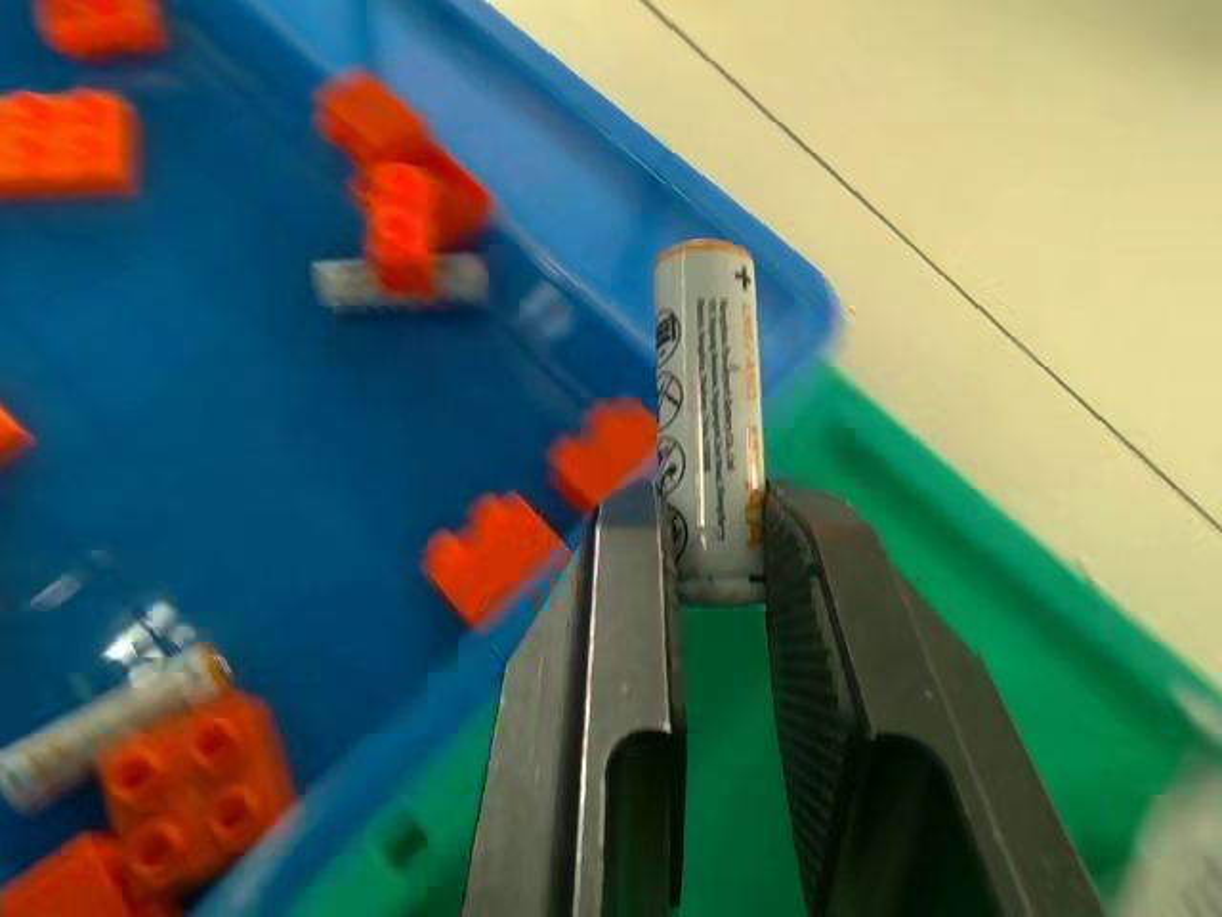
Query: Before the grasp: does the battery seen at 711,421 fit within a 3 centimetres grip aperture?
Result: yes
